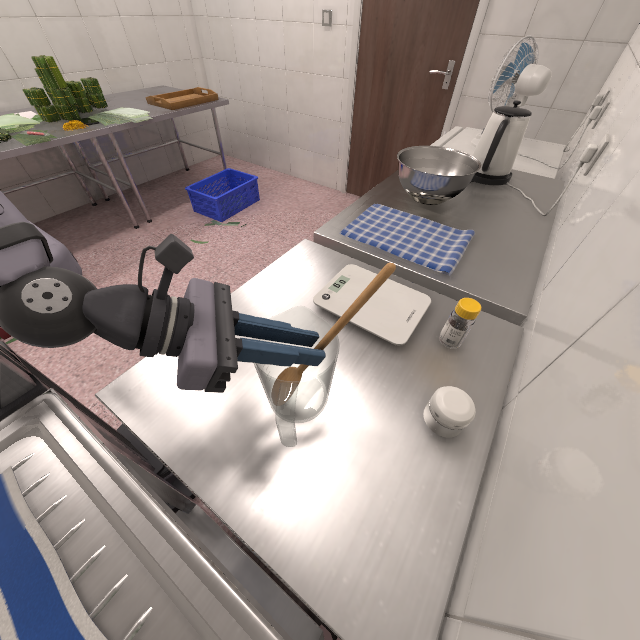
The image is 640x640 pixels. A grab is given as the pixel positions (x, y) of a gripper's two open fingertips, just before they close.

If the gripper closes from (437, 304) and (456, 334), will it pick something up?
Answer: No

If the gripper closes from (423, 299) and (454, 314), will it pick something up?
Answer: No

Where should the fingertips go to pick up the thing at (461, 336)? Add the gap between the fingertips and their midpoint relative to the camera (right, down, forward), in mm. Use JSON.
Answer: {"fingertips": [[445, 310], [480, 326]], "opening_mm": 63, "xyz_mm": [259, -4, 525]}

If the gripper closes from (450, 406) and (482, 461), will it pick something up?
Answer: No

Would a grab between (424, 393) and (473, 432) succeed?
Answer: Yes

